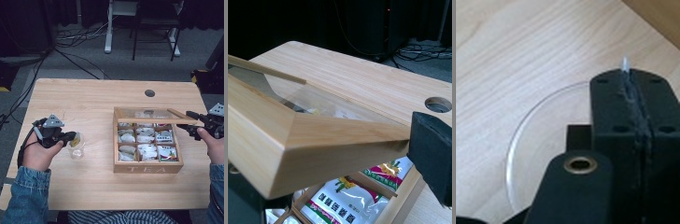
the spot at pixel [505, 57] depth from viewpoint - 0.27 m.
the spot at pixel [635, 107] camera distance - 0.10 m.
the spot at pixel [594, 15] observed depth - 0.29 m.
